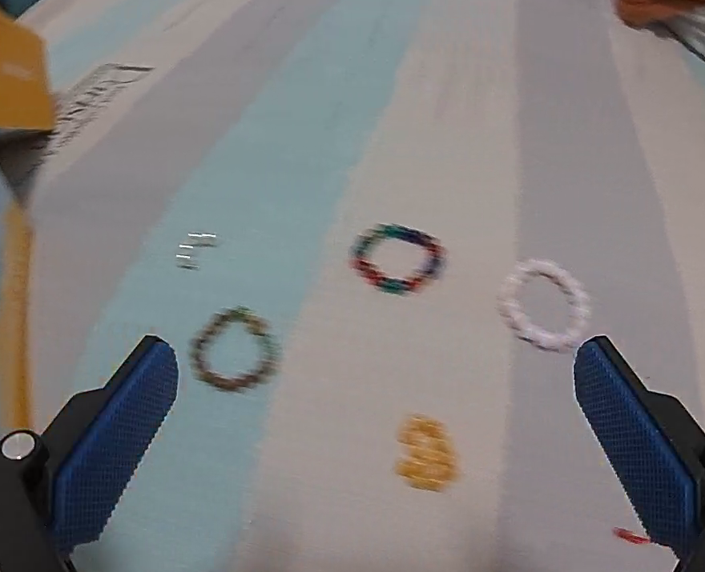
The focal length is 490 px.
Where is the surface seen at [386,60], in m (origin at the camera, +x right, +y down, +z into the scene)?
(0.041, -0.282, 0.573)

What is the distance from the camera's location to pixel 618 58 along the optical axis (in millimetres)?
588

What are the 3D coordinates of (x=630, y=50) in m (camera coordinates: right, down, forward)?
(0.427, -0.348, 0.603)

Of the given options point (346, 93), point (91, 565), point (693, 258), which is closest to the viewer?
point (91, 565)

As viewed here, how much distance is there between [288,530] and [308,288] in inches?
6.89

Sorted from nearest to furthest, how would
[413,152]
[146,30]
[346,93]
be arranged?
[413,152]
[346,93]
[146,30]

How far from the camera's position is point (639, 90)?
538 millimetres

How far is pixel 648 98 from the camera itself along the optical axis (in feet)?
1.73

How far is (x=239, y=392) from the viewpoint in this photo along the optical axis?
0.32 metres

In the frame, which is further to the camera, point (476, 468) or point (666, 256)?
point (666, 256)

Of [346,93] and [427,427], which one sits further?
[346,93]

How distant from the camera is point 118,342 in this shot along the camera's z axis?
339 mm

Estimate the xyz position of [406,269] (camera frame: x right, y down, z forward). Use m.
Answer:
(0.041, -0.013, 0.373)

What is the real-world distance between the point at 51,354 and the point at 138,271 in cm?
10.1

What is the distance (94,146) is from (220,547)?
43.3 cm

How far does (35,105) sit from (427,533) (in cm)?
55.1

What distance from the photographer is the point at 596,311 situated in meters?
0.34

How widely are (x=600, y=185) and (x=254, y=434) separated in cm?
37.5

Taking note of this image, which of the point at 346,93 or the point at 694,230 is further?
the point at 346,93

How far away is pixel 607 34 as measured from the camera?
0.63 m

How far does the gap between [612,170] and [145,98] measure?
54.3cm

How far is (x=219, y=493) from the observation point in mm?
279

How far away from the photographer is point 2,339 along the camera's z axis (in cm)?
29.7
